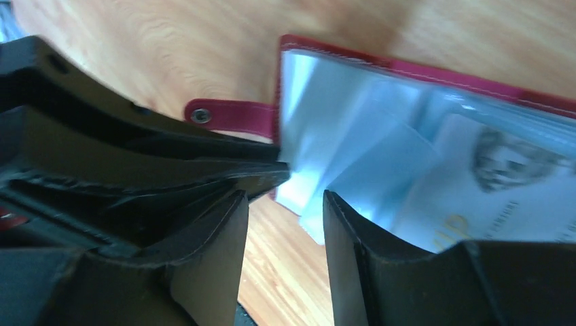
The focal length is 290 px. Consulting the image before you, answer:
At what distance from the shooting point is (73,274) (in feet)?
0.11

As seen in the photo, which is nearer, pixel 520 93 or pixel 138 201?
pixel 520 93

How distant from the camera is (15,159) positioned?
6.9 centimetres

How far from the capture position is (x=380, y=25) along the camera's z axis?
11.8 centimetres

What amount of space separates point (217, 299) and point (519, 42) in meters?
0.12

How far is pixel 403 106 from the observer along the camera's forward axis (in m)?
0.12

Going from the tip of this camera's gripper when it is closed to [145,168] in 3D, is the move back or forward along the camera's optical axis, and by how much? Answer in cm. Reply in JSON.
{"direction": "back", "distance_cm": 4.2}

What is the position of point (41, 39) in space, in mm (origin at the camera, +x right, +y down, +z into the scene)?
(-83, -41, 98)

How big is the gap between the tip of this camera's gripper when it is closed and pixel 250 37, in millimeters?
90

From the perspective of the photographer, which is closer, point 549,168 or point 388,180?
point 549,168

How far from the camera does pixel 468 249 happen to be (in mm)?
35

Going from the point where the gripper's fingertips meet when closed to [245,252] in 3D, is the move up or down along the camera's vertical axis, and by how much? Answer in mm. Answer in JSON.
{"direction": "down", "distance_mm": 60}

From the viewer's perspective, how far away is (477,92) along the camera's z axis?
0.10 meters

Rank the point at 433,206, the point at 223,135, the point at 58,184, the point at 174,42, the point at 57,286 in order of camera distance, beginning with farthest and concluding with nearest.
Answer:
the point at 174,42 → the point at 223,135 → the point at 433,206 → the point at 58,184 → the point at 57,286

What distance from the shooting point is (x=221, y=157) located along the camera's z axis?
0.15m

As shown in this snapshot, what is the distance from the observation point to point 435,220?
117mm

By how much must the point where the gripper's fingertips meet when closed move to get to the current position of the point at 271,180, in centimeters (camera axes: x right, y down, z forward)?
(-0.2, -0.7, 1.2)

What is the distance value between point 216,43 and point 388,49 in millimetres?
109

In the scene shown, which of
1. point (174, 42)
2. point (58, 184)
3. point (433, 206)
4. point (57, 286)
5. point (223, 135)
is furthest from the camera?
point (174, 42)

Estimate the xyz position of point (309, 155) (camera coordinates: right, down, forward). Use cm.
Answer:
(1.3, -0.3, 15.6)

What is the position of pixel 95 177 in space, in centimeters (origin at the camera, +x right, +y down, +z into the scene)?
(-5.7, 0.5, 8.7)

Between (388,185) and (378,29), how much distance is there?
6.6 cm

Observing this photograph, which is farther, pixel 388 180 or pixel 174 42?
pixel 174 42

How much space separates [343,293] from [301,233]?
10.1cm

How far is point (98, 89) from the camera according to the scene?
0.11m

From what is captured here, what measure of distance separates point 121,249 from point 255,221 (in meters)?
0.12

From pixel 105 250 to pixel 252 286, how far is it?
0.580ft
